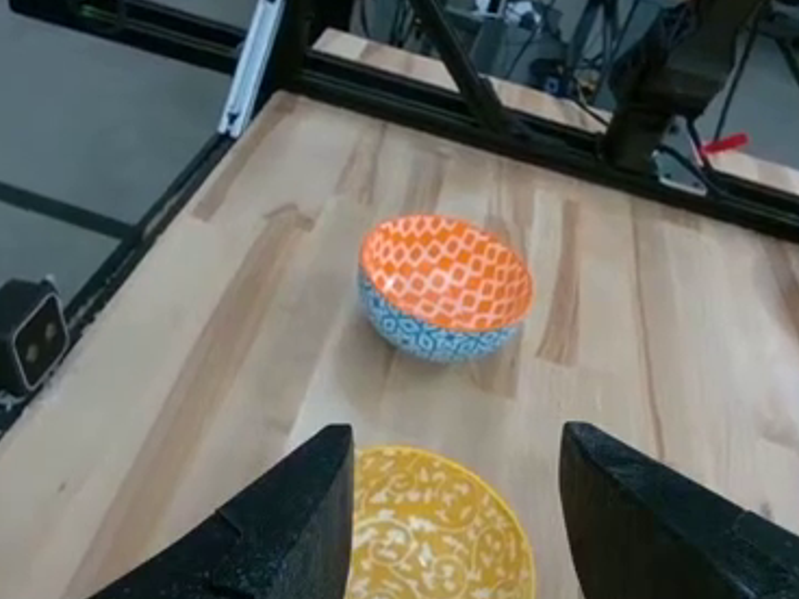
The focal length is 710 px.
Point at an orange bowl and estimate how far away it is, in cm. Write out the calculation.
Pixel: (446, 272)
Endpoints: (365, 237), (529, 308)
Size in the image = √((529 − 365)² + (308 − 237)²) = 179 px
Actual size ≈ 12.2 cm
Distance from the camera = focal length × actual size ÷ size in the image = 710 × 12.2 ÷ 179 = 48.4 cm
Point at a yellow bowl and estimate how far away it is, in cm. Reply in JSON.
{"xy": [441, 571], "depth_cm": 36.6}
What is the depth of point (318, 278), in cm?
52.5
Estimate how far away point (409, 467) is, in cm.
36.1
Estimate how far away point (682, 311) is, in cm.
59.7
